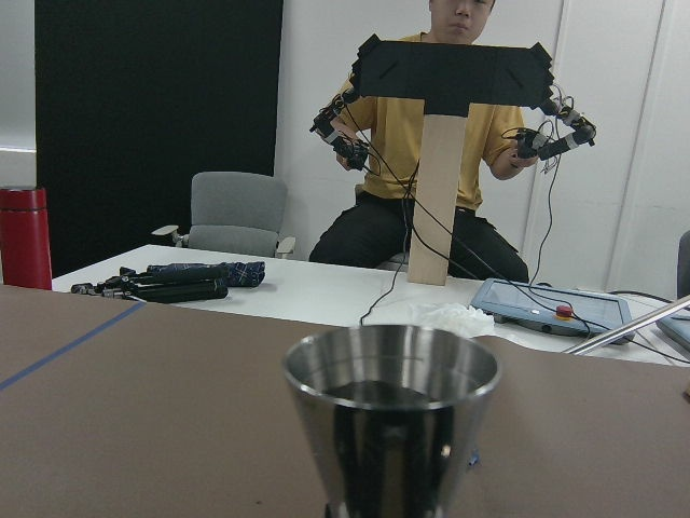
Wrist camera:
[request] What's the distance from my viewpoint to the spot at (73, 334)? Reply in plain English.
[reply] Around 2 feet.
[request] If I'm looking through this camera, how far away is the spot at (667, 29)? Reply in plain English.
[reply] Close to 7 feet.
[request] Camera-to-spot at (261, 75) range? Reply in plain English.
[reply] The spot at (261, 75) sits about 8 feet away.
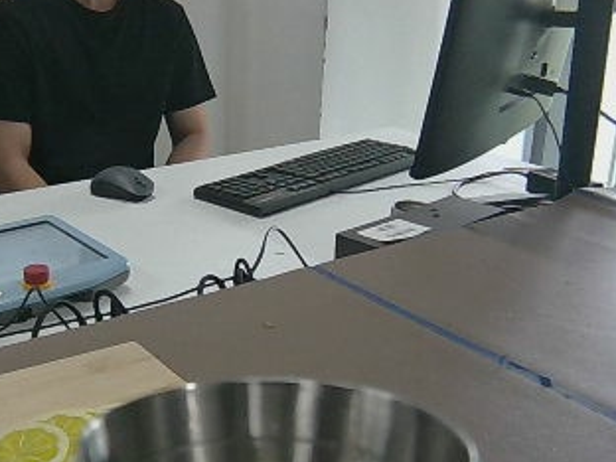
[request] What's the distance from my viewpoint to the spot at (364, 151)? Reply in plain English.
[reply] Around 5 feet.
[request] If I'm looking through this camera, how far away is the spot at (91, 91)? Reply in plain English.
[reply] Close to 6 feet.
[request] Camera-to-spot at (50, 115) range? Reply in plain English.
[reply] The spot at (50, 115) sits about 6 feet away.
